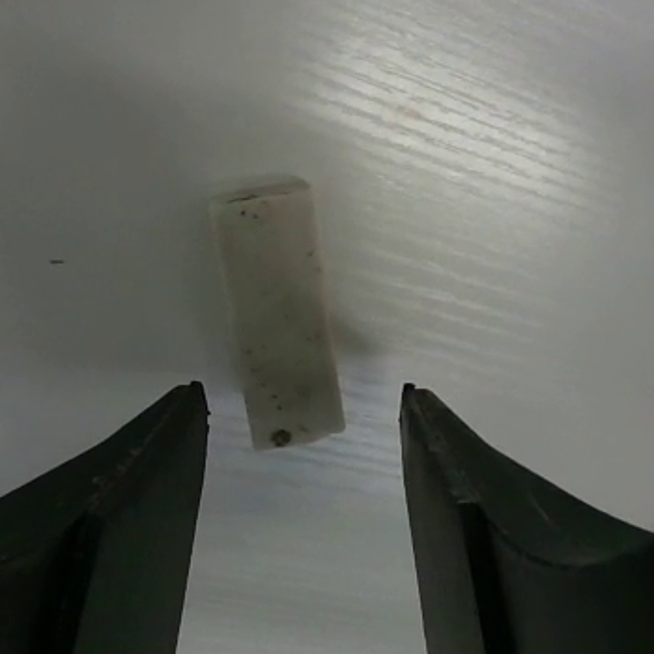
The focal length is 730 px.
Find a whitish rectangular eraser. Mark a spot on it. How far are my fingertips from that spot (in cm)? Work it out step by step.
Where the fingertips would meet: at (300, 402), depth ≈ 14.9 cm
Whitish rectangular eraser: at (266, 236), depth ≈ 14.3 cm
Forward = object depth − fingertip depth = 14.3 − 14.9 = -0.6 cm
Right of the fingertips ≈ -0.6 cm
Down from the fingertips ≈ -3.3 cm
Total distance = √(forward² + right² + down²) = √((-0.6)² + (-0.6)² + (-3.3)²) = 3.4 cm
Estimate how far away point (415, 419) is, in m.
0.125
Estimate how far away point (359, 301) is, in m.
0.159
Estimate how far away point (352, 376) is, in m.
0.165
